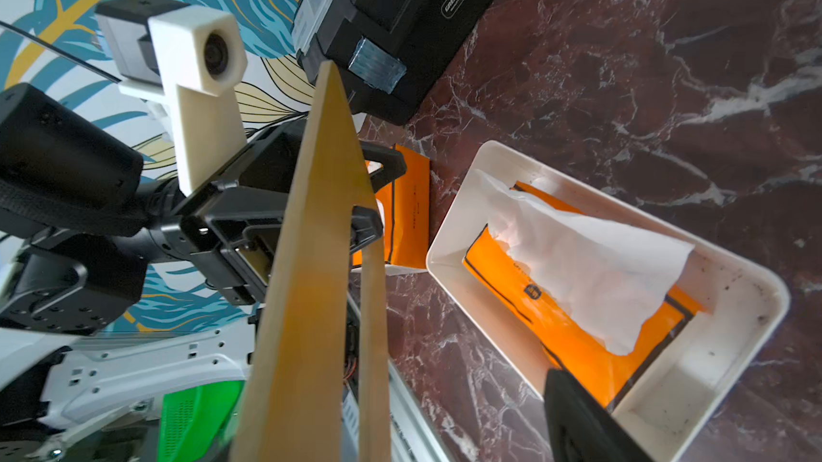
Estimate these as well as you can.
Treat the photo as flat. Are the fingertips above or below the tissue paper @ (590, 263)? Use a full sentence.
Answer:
In the photo, the fingertips are below the tissue paper @ (590, 263).
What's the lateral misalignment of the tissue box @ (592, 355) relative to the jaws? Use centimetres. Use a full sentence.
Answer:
Taken left-right from the claw, the tissue box @ (592, 355) is located 10.2 cm to the right.
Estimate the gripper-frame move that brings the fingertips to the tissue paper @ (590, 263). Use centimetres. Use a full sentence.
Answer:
The gripper should go 10.6 cm to the right, 4.3 cm down and 11.5 cm forward.
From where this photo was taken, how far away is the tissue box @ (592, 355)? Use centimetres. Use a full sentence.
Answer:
Along the camera's viewing axis, the tissue box @ (592, 355) is 20.6 cm out.
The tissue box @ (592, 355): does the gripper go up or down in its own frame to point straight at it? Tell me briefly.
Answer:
Go down.
